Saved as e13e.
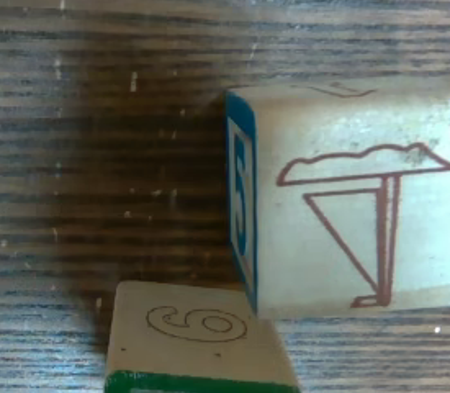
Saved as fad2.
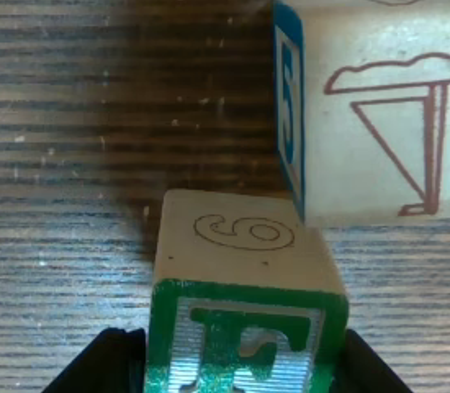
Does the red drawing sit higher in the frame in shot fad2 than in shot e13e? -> yes
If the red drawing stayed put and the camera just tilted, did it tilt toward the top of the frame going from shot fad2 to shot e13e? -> yes
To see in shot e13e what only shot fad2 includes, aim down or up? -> down
